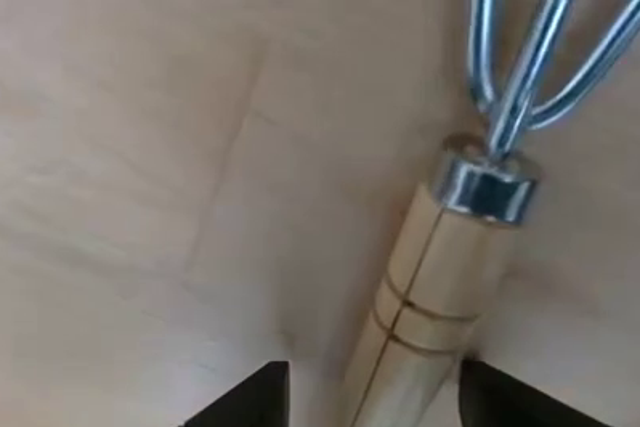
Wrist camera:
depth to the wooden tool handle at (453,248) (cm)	7
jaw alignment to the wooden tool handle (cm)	1 to the right, 4 up
